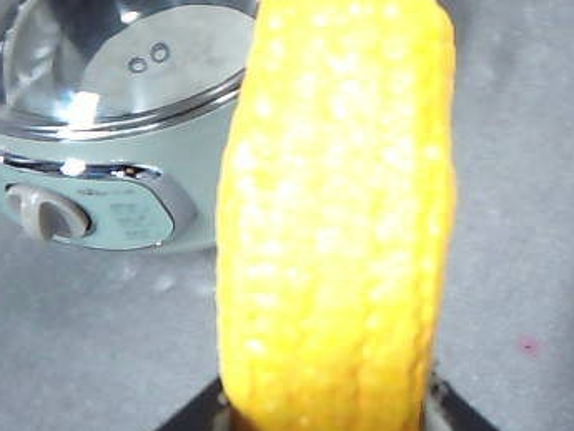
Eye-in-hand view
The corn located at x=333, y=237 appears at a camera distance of 107 mm.
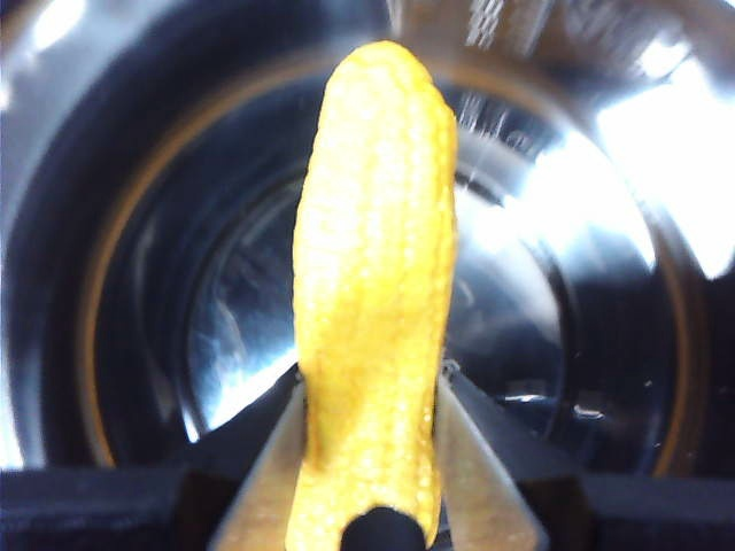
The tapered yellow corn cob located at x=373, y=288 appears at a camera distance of 108 mm.
